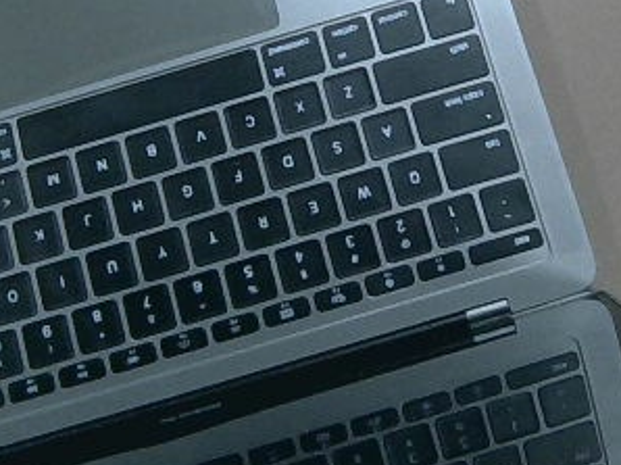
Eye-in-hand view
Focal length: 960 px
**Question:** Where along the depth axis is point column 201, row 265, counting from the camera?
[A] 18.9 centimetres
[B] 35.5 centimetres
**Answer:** B

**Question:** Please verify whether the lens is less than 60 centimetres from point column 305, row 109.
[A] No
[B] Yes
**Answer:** B

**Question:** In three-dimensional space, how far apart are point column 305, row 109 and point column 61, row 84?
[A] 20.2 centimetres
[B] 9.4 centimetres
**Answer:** B

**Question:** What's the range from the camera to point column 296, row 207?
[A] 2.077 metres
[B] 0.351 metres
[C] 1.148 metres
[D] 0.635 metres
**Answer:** B

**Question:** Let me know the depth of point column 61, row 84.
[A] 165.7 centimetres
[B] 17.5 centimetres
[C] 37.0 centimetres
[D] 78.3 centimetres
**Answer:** C

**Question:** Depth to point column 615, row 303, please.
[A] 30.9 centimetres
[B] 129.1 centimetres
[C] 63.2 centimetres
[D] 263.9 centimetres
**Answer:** A

